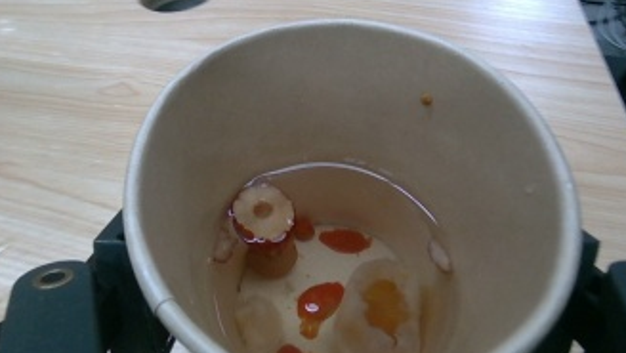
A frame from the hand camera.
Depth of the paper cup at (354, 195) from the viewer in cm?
13.8 cm
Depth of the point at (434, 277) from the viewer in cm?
11.2 cm
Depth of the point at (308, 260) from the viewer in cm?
12.8 cm
